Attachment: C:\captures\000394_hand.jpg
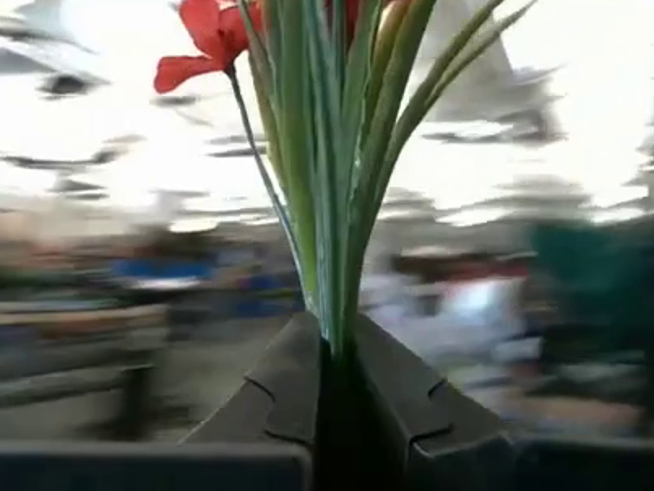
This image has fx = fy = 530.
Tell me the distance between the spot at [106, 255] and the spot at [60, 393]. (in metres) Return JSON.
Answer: {"answer_m": 1.17}
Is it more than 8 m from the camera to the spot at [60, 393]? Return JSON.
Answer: {"answer": false}
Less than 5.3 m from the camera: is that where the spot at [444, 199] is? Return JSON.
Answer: {"answer": true}
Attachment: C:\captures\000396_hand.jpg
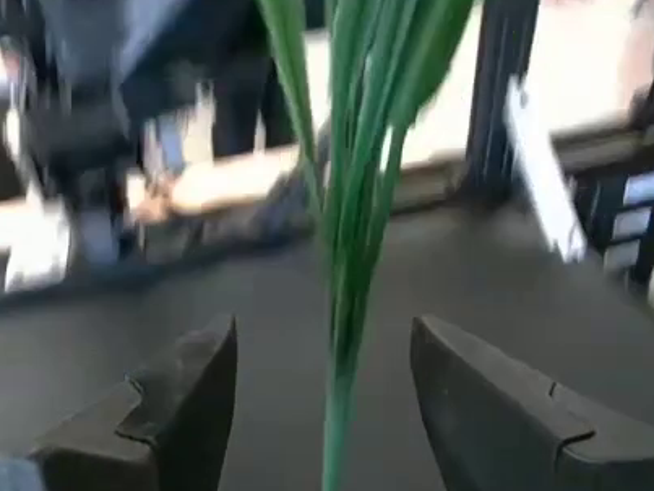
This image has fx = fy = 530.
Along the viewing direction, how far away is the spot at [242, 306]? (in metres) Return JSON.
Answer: {"answer_m": 0.40}
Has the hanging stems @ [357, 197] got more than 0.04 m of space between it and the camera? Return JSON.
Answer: {"answer": true}
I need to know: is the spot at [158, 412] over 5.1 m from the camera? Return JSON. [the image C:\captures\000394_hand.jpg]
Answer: {"answer": false}
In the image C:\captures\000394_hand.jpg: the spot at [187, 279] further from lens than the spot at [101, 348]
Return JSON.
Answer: {"answer": true}
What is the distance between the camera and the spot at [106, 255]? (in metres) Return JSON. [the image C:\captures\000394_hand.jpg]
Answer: {"answer_m": 4.31}
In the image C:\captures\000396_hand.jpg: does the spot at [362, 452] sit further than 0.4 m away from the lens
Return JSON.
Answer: {"answer": false}
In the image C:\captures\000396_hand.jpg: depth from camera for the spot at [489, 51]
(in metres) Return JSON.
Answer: {"answer_m": 0.45}
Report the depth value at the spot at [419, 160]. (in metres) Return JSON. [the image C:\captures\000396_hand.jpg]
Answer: {"answer_m": 0.55}
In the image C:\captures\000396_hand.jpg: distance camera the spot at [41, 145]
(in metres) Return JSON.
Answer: {"answer_m": 0.35}
